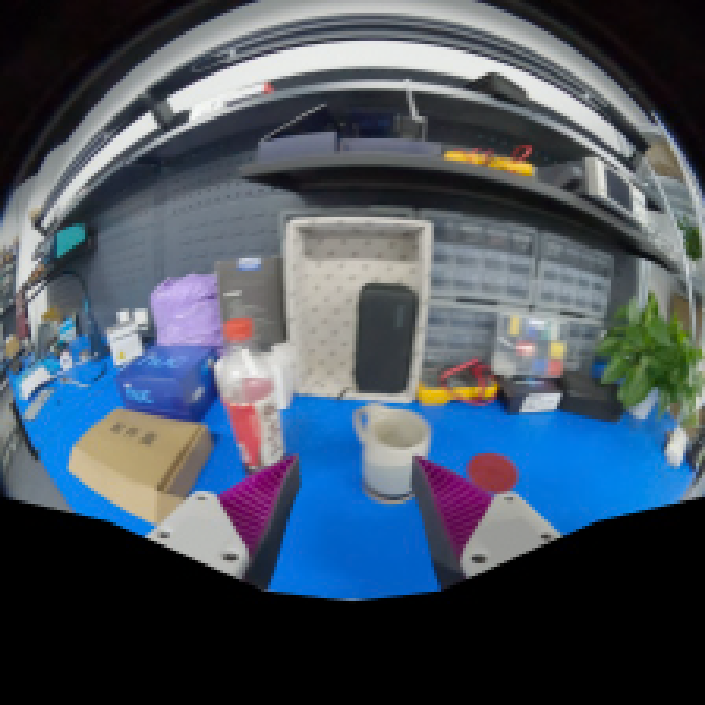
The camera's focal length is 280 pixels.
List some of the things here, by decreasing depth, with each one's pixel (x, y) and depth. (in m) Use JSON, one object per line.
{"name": "purple plastic bag", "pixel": [187, 310], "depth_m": 0.532}
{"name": "black box", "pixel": [253, 291], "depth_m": 0.528}
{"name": "beige fabric storage bin", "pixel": [325, 259], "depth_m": 0.527}
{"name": "yellow multimeter", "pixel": [432, 391], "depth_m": 0.521}
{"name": "black case", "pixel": [385, 338], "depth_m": 0.500}
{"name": "black box", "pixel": [517, 394], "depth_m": 0.473}
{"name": "blue box", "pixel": [171, 382], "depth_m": 0.400}
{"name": "white mug", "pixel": [391, 439], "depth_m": 0.354}
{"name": "red round coaster", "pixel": [495, 473], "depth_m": 0.349}
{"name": "plastic drink bottle", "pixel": [243, 379], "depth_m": 0.266}

